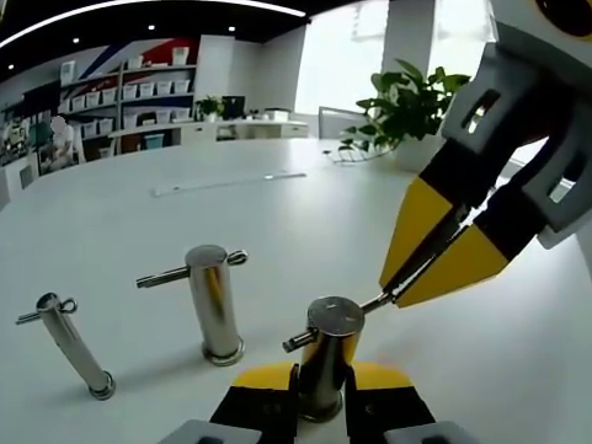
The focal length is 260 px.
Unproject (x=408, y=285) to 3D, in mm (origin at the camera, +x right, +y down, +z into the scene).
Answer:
(45, 25, 95)

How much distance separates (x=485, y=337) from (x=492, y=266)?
128 millimetres

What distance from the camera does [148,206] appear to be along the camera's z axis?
33.3 centimetres

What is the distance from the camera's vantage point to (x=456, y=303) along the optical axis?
0.185 m

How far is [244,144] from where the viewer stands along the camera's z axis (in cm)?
94.2

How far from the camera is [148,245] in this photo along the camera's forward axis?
0.235m

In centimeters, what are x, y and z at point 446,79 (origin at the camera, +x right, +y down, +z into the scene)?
(43.7, -44.9, 60.7)

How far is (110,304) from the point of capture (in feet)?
0.500

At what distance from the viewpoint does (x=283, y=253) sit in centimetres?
24.1

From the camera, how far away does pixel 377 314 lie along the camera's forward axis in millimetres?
172

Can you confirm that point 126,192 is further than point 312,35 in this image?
No

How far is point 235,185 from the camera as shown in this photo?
436 millimetres

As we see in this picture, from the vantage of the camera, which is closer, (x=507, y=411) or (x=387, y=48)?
(x=507, y=411)

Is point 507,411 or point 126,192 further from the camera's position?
point 126,192

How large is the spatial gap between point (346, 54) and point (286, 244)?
4.151 m

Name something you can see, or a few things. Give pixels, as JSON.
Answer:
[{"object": "cotter pin", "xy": [371, 306]}]

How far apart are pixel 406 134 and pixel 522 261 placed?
1.671 ft

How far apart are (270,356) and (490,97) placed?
17.3cm
